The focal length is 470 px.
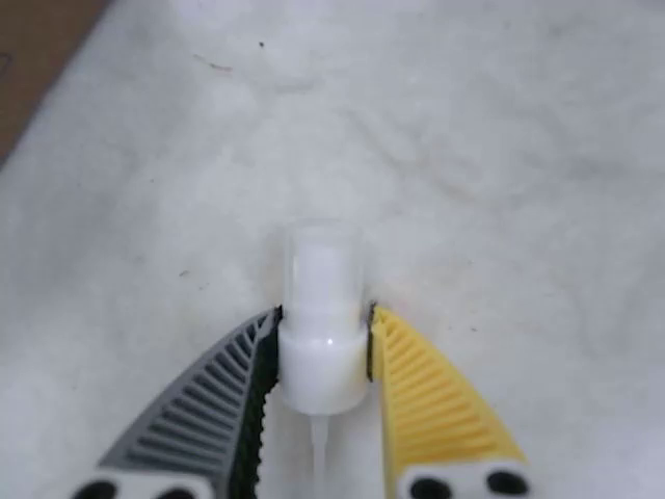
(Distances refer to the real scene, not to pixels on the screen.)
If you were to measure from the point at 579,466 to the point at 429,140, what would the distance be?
0.354ft

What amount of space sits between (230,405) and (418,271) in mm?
71

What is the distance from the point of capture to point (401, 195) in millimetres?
139

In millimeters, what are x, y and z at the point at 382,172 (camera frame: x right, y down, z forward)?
(14, -23, 139)

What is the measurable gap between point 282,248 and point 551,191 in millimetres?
81

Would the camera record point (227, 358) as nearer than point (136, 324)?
Yes

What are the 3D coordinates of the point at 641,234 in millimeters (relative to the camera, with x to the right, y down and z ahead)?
(82, -4, 127)

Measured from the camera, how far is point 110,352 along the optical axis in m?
0.174

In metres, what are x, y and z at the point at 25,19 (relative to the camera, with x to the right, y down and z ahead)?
(-0.084, -0.063, 0.127)

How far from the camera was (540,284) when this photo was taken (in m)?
0.135

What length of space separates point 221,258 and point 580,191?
0.110 metres

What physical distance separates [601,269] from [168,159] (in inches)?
5.31

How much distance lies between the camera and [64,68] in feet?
0.507

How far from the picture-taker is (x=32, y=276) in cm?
17.6

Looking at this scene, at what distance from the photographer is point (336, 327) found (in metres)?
0.117

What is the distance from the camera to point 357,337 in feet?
0.391

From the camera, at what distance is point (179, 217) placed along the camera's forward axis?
157mm

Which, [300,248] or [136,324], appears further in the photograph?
[136,324]

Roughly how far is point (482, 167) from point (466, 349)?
0.055 metres

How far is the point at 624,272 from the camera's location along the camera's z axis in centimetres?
13.0
